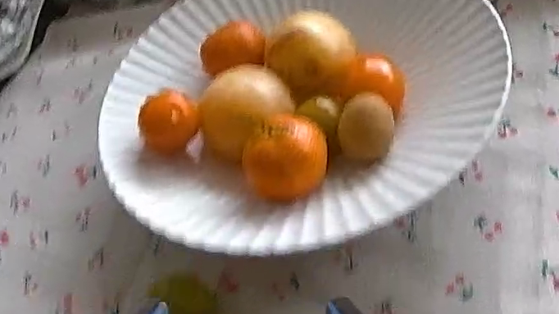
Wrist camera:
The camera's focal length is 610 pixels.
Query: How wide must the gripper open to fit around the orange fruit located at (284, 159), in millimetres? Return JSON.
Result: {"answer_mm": 37}
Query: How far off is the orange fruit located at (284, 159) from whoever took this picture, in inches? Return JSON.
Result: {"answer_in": 10}
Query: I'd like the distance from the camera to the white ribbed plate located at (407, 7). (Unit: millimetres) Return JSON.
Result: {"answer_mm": 319}
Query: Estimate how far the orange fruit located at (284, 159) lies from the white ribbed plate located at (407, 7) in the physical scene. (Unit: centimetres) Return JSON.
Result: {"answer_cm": 13}
